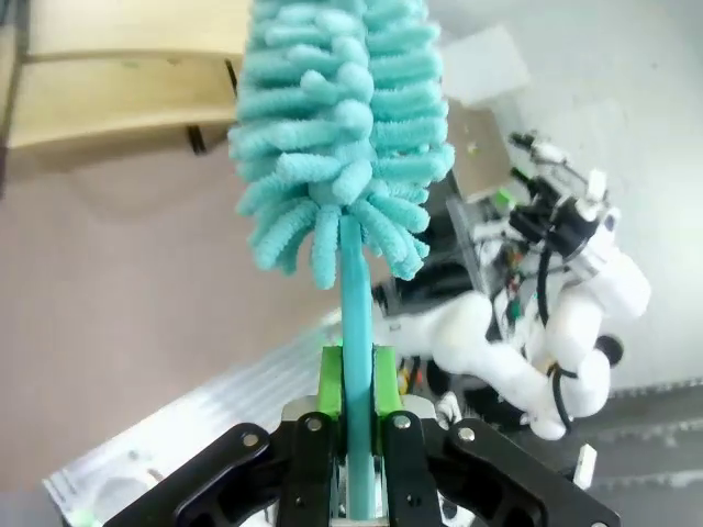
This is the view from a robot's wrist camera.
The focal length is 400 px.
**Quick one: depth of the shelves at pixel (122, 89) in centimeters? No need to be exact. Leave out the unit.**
46

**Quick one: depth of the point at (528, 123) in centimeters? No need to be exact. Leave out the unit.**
301

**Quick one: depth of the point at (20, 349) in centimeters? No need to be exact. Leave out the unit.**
42

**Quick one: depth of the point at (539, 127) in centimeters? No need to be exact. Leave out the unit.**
297

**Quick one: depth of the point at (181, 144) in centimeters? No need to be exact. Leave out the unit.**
70

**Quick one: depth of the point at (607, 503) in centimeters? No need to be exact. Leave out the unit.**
207

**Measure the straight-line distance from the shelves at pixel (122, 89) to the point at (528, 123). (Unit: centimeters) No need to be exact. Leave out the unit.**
328

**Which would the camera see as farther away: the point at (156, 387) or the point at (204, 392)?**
point at (204, 392)

